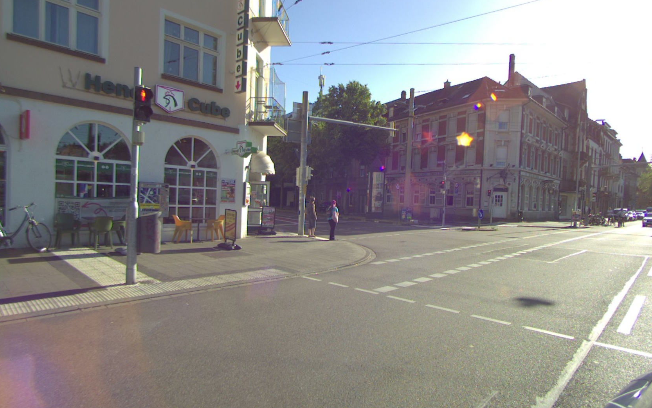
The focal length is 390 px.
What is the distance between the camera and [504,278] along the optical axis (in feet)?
26.7

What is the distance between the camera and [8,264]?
293 inches

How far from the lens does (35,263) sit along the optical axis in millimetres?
7566

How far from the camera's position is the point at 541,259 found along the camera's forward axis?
36.0 feet

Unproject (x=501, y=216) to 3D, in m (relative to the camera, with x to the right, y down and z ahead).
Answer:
(16.41, 1.17, 37.26)

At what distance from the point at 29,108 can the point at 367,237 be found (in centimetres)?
1210

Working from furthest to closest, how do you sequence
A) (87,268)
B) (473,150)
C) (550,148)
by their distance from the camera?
(550,148)
(473,150)
(87,268)

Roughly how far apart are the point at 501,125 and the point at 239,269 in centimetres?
4132

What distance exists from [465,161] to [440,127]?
5003mm

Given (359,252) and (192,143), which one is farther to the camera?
(192,143)

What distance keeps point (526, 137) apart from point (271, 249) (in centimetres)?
3433

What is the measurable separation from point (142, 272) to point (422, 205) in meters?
40.0

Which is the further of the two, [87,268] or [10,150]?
[10,150]

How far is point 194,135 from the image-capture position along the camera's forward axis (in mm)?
13023

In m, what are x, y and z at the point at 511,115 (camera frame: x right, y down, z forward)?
(17.33, -7.99, 37.23)

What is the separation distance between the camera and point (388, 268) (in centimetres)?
882

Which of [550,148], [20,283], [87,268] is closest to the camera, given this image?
[20,283]

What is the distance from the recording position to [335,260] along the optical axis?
9.79 meters

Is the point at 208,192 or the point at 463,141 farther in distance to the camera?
the point at 463,141

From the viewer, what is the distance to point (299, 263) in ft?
29.4

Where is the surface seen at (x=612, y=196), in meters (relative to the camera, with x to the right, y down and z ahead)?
(51.83, -1.32, 72.74)

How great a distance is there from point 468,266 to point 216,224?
26.2 ft

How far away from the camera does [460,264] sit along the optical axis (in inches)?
384
